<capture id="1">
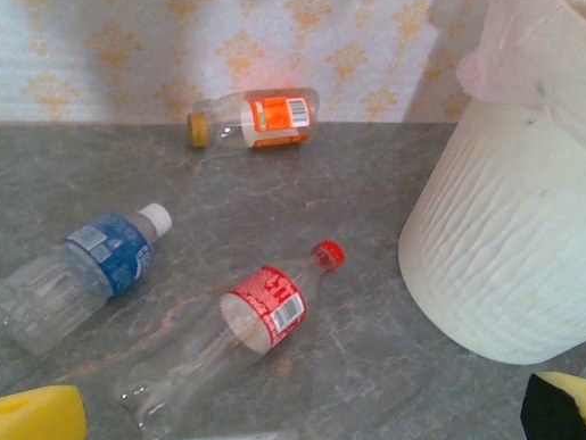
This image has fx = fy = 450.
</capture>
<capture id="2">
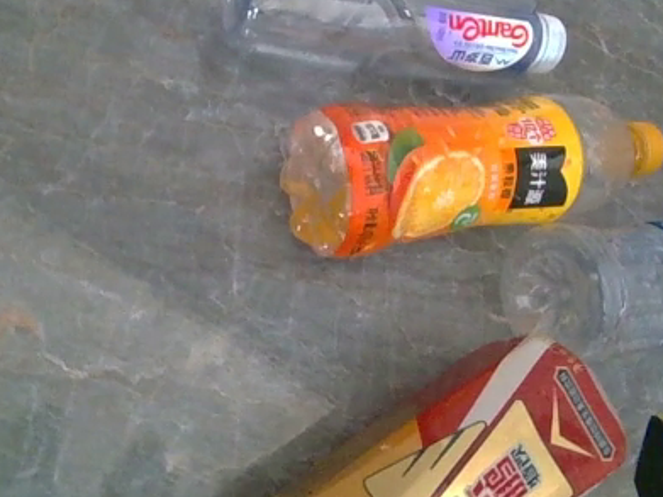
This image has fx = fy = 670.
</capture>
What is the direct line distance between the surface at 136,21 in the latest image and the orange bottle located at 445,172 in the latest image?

The straight-line distance between the surface at 136,21 in the latest image and the orange bottle located at 445,172 in the latest image is 6.2 inches.

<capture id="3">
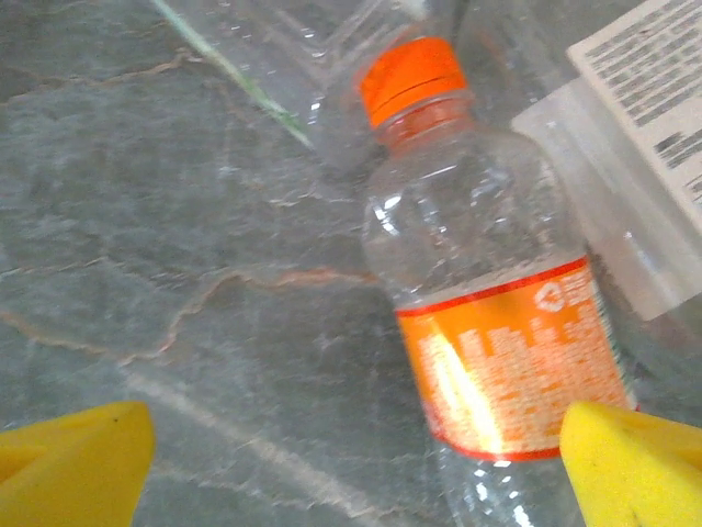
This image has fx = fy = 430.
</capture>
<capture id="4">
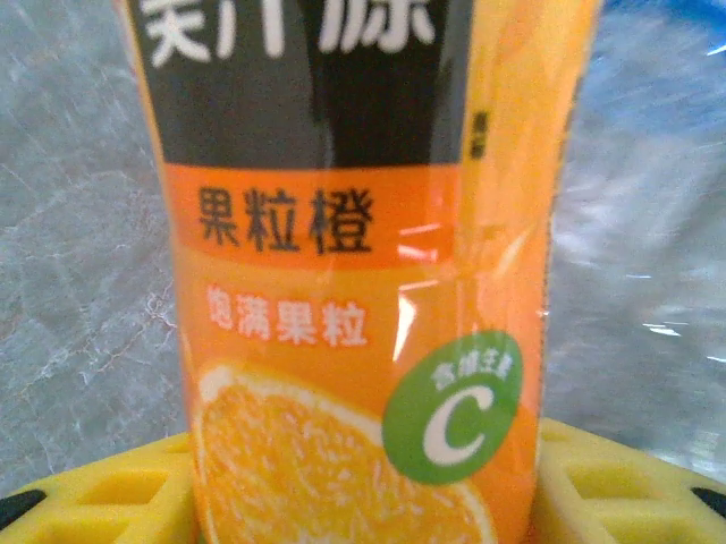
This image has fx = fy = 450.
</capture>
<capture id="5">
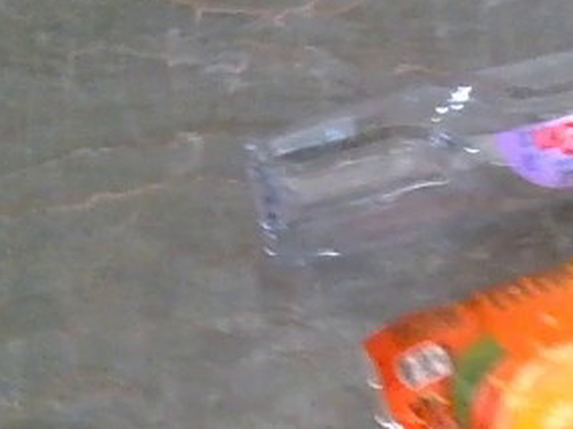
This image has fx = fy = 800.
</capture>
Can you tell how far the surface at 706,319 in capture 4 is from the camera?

The surface at 706,319 in capture 4 sits 7.0 inches from the camera.

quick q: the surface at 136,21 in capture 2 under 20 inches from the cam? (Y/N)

Y

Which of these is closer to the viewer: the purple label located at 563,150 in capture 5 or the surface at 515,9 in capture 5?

Out of the purple label located at 563,150 in capture 5 and the surface at 515,9 in capture 5, closest to the camera is the purple label located at 563,150 in capture 5.

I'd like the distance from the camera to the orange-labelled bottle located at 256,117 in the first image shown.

Seen from the camera, the orange-labelled bottle located at 256,117 in the first image shown lies at a depth of 21.3 inches.

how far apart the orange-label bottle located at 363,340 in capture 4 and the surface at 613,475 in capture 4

Straight-line distance, the orange-label bottle located at 363,340 in capture 4 to the surface at 613,475 in capture 4: 2.0 inches.

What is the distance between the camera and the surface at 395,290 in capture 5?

The distance between the camera and the surface at 395,290 in capture 5 comes out to 11.8 inches.

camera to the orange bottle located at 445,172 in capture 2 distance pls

Along the camera's viewing axis, the orange bottle located at 445,172 in capture 2 is 10.7 inches out.

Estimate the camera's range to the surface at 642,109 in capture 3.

The camera is separated from the surface at 642,109 in capture 3 by 4.2 inches.

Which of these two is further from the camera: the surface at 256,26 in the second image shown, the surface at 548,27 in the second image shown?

As for the surface at 256,26 in the second image shown and the surface at 548,27 in the second image shown, the farther away is the surface at 548,27 in the second image shown.

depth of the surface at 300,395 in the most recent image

Relative to the camera, the surface at 300,395 in the most recent image sits at a depth of 11.5 inches.

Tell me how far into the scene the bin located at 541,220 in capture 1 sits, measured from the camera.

Measured from the camera, the bin located at 541,220 in capture 1 is 12.8 inches away.

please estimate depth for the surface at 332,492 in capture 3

From where the picture was taken, the surface at 332,492 in capture 3 is about 6.2 inches away.

